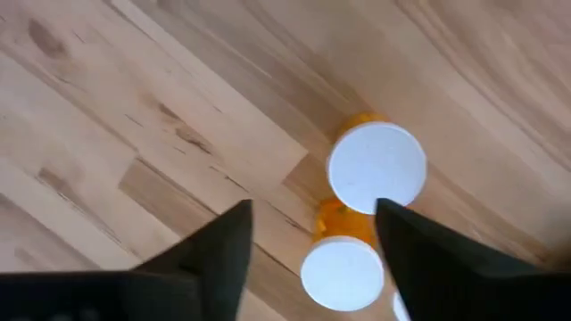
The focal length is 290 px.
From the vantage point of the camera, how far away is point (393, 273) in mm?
93

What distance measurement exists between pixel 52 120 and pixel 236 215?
0.765 ft

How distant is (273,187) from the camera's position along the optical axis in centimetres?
22.0

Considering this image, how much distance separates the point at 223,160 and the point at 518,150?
7.88 inches

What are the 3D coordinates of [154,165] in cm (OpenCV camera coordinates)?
(-10.9, 0.4, 23.0)

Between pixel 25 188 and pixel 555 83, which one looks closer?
pixel 555 83

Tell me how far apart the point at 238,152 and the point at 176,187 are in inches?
2.49

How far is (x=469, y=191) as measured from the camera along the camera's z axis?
0.20 metres

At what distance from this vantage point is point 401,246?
86mm

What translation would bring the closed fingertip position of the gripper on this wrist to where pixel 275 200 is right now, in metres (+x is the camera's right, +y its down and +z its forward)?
(-0.023, 0.012, 0.114)

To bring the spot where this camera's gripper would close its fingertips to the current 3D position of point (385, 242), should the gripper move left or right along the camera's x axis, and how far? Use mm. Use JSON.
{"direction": "right", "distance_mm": 21}

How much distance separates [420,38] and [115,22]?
20.3 centimetres

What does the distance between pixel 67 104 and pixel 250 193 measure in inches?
6.28

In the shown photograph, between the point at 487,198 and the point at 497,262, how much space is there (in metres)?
0.16

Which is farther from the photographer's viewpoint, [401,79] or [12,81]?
[12,81]

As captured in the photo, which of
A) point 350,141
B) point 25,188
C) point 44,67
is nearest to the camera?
point 350,141

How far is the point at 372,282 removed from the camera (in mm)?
155

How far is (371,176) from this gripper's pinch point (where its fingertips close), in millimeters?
41

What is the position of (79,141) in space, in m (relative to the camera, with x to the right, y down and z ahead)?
(-0.172, -0.016, 0.234)

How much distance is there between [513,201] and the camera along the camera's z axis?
7.69 inches

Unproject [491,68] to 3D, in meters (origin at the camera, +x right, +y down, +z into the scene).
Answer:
(0.120, -0.056, 0.173)

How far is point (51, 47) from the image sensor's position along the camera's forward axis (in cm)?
21.3

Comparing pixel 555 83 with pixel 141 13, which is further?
pixel 141 13

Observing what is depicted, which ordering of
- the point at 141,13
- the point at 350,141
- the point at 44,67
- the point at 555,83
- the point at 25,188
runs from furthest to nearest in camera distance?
the point at 25,188
the point at 44,67
the point at 141,13
the point at 555,83
the point at 350,141

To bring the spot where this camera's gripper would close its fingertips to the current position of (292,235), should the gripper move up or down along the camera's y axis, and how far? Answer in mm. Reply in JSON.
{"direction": "down", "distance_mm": 41}

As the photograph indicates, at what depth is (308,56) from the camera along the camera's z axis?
18.8cm

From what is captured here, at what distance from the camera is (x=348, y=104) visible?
0.19 meters
